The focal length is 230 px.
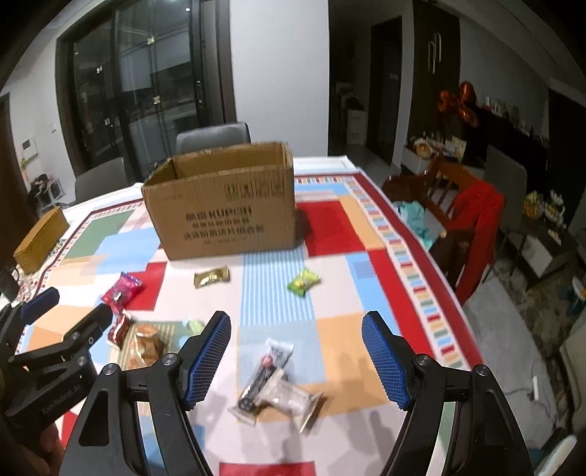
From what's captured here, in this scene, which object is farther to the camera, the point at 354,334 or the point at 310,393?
the point at 354,334

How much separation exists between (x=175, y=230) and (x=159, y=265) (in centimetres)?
9.2

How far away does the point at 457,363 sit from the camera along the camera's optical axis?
216 millimetres

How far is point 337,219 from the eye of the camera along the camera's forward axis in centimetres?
45.8

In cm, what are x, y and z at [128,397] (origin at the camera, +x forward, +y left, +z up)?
(5.5, 6.5, -5.6)

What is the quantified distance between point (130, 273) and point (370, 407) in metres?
0.451

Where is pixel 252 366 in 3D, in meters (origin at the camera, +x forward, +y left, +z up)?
(0.241, 0.052, -0.136)

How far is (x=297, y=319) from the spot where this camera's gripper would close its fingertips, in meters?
0.168

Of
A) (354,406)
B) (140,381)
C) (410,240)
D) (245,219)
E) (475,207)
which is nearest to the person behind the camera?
(140,381)

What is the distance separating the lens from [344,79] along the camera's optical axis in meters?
2.953

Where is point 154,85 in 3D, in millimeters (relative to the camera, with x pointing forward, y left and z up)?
(1020, 996, 1176)

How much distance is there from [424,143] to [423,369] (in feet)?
8.072

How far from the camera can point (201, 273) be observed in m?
0.345

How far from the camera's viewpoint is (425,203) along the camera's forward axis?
0.750 metres

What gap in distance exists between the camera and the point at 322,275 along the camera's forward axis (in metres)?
0.345

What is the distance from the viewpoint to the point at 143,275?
13.69 inches

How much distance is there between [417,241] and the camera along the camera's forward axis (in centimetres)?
38.8

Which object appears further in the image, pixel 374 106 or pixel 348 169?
pixel 374 106

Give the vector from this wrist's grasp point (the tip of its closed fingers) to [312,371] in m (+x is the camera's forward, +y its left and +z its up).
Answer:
(0.107, -0.018, -0.102)

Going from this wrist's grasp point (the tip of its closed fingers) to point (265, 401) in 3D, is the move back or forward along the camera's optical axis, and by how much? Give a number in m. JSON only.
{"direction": "forward", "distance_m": 0.067}

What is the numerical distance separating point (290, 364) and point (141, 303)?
26.2 centimetres

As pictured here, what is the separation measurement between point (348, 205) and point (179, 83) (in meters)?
1.502

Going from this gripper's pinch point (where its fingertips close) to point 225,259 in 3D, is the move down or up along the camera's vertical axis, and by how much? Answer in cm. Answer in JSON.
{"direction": "up", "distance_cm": 2.5}

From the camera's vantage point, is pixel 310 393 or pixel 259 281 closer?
pixel 310 393

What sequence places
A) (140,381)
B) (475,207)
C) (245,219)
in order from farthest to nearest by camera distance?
1. (475,207)
2. (245,219)
3. (140,381)

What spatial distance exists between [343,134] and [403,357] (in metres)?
3.776

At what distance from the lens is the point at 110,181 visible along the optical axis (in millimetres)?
737
